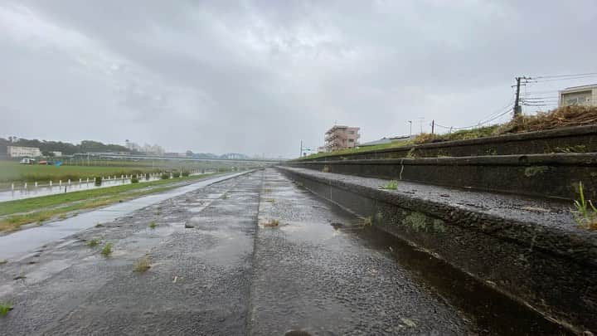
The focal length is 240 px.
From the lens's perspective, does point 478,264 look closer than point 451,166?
Yes

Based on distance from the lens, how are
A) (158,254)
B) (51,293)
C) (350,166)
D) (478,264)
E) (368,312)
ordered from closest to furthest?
(368,312) → (478,264) → (51,293) → (158,254) → (350,166)

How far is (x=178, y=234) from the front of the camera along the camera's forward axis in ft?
10.4

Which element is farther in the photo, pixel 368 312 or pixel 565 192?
pixel 565 192

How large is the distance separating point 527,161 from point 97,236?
5.68m

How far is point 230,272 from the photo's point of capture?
1931 mm

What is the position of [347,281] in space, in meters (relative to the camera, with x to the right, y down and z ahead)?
(0.30, 0.70, 1.47)

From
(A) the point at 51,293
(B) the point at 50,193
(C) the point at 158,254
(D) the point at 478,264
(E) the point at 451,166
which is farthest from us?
(B) the point at 50,193

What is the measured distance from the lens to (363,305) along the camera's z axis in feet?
3.94

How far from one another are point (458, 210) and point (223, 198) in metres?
6.51

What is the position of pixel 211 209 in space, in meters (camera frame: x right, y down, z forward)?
(-1.85, 0.89, 5.12)

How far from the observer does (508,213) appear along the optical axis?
1.32m

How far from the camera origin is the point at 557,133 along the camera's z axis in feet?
7.61

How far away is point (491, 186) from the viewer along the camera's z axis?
260cm

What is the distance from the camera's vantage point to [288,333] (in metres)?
0.96

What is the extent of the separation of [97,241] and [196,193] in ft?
23.7

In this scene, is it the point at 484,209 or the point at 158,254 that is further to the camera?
the point at 158,254

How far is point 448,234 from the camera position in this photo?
5.47 ft

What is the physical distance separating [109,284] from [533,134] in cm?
422

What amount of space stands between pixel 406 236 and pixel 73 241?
15.9 feet

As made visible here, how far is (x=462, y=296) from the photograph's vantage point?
1.23 meters

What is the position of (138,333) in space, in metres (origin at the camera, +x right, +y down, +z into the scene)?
(-0.82, 0.84, 1.22)

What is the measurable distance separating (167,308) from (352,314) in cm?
109
